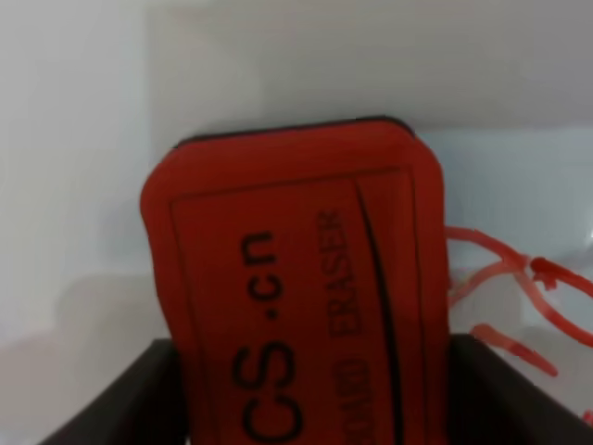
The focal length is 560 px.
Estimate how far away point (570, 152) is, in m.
0.13
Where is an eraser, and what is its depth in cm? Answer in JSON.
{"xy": [296, 279], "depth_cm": 10.6}
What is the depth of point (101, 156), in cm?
12.8
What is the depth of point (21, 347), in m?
0.14
